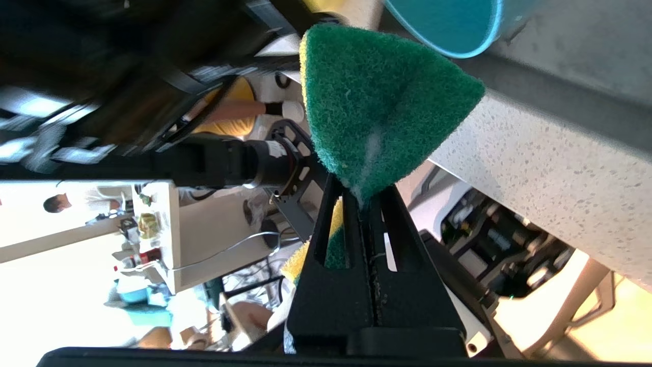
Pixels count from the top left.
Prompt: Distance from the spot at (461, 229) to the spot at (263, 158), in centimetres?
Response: 82 centimeters

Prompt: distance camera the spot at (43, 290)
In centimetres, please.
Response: 331 centimeters

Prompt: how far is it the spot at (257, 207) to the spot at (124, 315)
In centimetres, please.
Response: 288 centimeters

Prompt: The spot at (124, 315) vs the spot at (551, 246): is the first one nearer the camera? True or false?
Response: false

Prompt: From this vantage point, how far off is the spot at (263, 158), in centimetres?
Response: 57 centimeters

